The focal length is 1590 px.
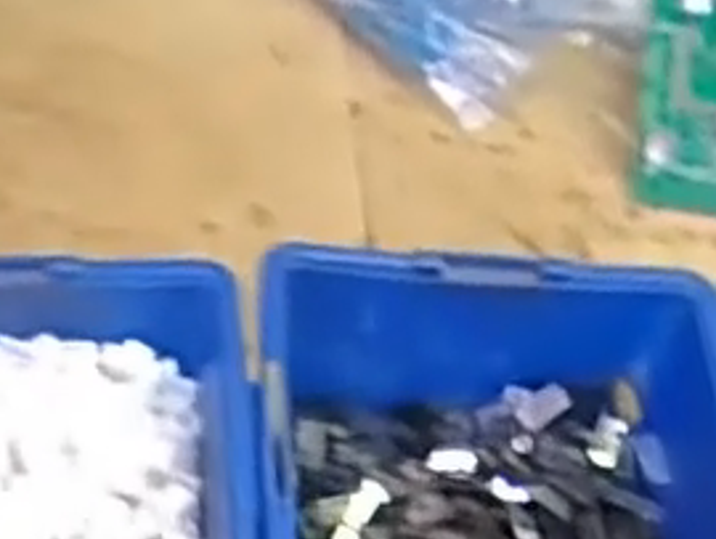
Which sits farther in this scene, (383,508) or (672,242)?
(672,242)

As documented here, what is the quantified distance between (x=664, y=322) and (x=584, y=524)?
56 millimetres

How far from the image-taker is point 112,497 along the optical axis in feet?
1.222

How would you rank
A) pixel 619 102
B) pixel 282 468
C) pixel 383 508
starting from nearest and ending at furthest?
pixel 282 468 < pixel 383 508 < pixel 619 102

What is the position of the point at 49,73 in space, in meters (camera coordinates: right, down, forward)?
(-0.102, -0.065, 0.518)

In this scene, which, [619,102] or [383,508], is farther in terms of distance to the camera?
[619,102]

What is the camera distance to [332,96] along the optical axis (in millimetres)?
526

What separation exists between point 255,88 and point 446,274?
0.489 ft

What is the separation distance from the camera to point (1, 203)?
480 mm

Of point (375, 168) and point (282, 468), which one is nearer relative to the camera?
point (282, 468)

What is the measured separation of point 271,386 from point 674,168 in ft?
0.671

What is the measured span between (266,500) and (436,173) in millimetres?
188

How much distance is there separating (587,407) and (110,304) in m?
0.135

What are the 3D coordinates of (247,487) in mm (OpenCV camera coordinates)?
(-25, 49, 353)

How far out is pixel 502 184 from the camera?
0.512m

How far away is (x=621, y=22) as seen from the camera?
0.556 metres

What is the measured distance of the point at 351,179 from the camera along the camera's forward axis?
0.502 metres

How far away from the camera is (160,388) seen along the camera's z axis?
394 mm

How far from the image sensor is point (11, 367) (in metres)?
0.386

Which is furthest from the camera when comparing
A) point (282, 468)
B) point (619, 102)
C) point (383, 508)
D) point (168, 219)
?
point (619, 102)

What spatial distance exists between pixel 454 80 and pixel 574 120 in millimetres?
43

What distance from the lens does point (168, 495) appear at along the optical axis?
0.373m

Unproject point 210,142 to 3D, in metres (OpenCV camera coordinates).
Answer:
(-0.047, -0.041, 0.508)
